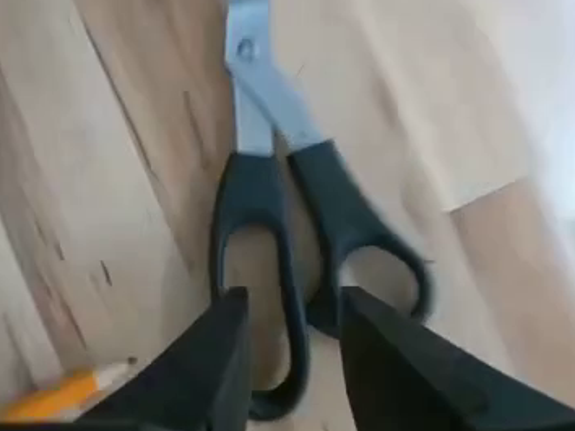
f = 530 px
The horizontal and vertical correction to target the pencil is 7 centimeters left and 4 centimeters down.
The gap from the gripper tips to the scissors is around 6 centimeters.
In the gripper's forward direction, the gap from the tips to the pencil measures 2 centimeters.
